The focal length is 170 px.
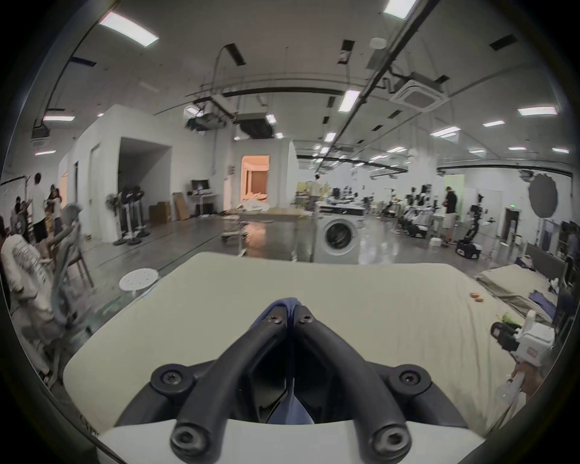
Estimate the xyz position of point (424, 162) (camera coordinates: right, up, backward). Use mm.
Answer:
(5463, 2859, -5202)

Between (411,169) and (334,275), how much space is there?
7.42 m

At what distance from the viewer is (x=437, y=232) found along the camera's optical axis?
441.2cm

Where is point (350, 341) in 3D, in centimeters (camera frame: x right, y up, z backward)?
(19.5, -35.4, -46.3)

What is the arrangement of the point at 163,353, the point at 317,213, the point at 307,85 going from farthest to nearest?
the point at 307,85 → the point at 317,213 → the point at 163,353

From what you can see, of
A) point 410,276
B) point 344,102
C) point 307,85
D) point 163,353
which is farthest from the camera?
point 307,85

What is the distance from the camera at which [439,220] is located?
377.9cm

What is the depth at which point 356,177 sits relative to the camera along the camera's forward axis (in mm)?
7484

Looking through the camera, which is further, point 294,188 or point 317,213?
point 294,188

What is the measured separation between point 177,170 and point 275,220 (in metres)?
4.46

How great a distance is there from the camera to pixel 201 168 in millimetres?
5598

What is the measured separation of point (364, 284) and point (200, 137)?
6.86 m

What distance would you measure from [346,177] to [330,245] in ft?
21.08

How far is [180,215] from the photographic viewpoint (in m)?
4.57

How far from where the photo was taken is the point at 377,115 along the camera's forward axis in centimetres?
642.5

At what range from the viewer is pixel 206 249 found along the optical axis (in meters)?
2.65

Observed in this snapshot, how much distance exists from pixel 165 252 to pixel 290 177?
5731mm

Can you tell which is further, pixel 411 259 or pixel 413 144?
pixel 413 144

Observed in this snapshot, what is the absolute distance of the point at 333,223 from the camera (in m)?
2.04

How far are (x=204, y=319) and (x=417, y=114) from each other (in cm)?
731.2

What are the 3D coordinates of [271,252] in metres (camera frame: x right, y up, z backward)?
(-0.302, -0.316, -2.726)

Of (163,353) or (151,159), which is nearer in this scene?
(163,353)

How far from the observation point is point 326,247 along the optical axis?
6.969 ft
